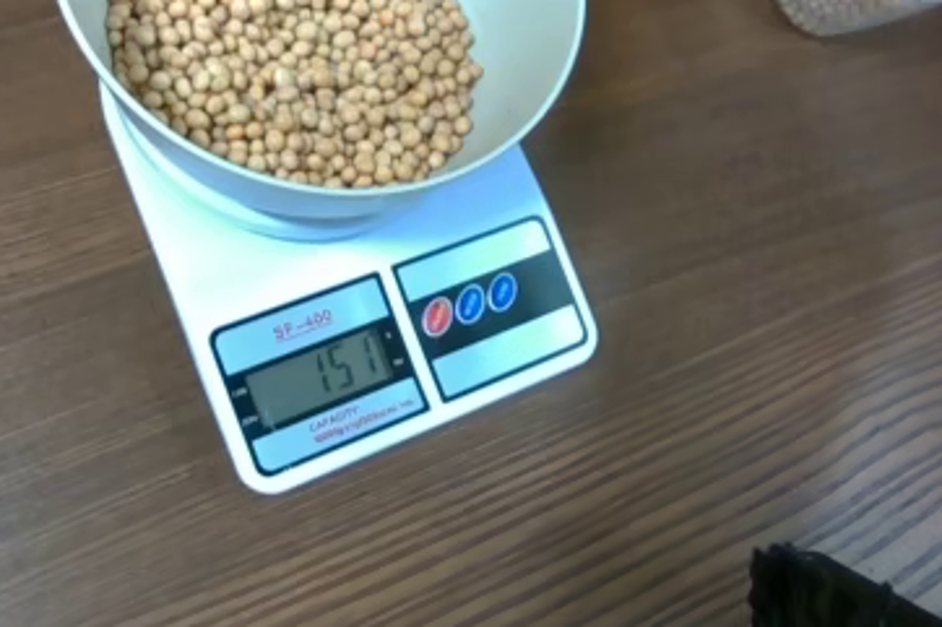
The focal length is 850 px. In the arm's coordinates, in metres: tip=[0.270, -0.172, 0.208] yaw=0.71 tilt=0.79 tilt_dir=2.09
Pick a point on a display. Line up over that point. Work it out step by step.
Display: pixel (323, 375)
Going straight down, the gripper lands at: (258, 566)
Gap right in the image ≈ 0.018 m
Gap up in the image ≈ 0.067 m
Image right, in the arm's axes = (cos(yaw), sin(yaw)) = (cos(0.71), sin(0.71)) = (0.758, 0.652)
Image up, in the arm's axes = (-sin(yaw), cos(yaw)) = (-0.652, 0.758)
Move = gap right · image right + gap up · image up = 0.018 · (0.758, 0.652) + 0.067 · (-0.652, 0.758) = (-0.030, 0.063) m
Goal = tip + move = (0.270, -0.172) + (-0.030, 0.063) = (0.240, -0.109) m
Distance to move = √((-0.030)² + 0.063²) = 0.070 m
Lined up already (within 0.02 m)? 0.070 ≥ 0.02, so no
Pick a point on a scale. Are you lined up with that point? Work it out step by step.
Scale: pixel (365, 329)
Going straight down, the gripper lands at: (258, 566)
Gap right in the image ≈ 0.033 m
Gap up in the image ≈ 0.085 m
Image right, in the arm's axes = (cos(yaw), sin(yaw)) = (cos(0.71), sin(0.71)) = (0.758, 0.652)
Image up, in the arm's axes = (-sin(yaw), cos(yaw)) = (-0.652, 0.758)
Move = gap right · image right + gap up · image up = 0.033 · (0.758, 0.652) + 0.085 · (-0.652, 0.758) = (-0.030, 0.086) m
Goal = tip + move = (0.270, -0.172) + (-0.030, 0.086) = (0.240, -0.086) m
Distance to move = √((-0.030)² + 0.086²) = 0.091 m
Lined up (within 0.02 m)? 0.091 ≥ 0.02, so no
